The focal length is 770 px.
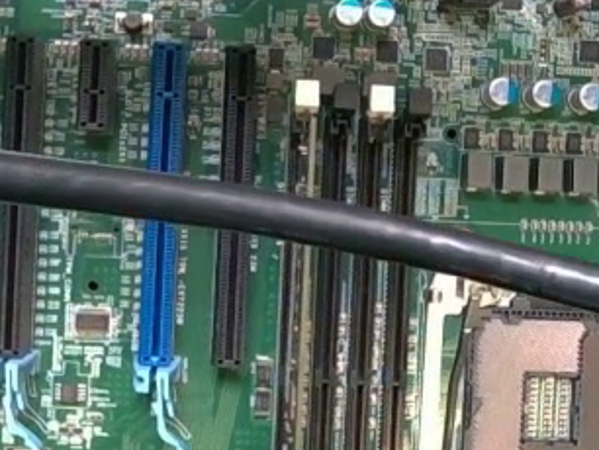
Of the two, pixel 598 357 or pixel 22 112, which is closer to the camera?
pixel 22 112

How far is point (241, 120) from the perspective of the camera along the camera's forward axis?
0.708ft

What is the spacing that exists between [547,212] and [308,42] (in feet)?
0.286

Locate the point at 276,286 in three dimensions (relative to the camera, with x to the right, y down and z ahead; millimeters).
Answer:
(-7, 18, 227)

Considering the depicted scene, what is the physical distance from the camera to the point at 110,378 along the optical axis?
0.223m

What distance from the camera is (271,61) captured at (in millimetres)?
224

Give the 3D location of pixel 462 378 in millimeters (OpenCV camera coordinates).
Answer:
(48, 45, 232)

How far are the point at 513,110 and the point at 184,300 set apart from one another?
11.2 cm

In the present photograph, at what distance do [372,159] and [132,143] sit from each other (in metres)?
0.070

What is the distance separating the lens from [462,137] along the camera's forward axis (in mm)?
230

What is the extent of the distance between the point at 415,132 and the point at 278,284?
0.193ft

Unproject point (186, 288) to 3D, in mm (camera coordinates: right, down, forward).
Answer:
(-33, 18, 224)

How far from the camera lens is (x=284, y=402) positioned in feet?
0.745

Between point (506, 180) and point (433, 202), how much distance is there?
21 mm

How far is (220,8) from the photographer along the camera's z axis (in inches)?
8.75

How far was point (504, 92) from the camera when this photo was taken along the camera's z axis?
224mm

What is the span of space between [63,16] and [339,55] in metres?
0.081

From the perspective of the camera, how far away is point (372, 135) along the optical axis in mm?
221

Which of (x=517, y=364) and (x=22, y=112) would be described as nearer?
(x=22, y=112)

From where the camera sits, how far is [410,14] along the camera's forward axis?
8.96 inches
